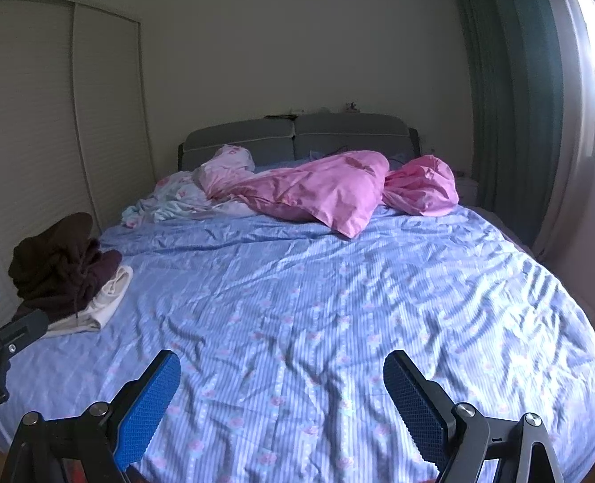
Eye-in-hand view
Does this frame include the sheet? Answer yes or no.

Yes

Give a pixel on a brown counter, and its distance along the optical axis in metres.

I can't spot any brown counter.

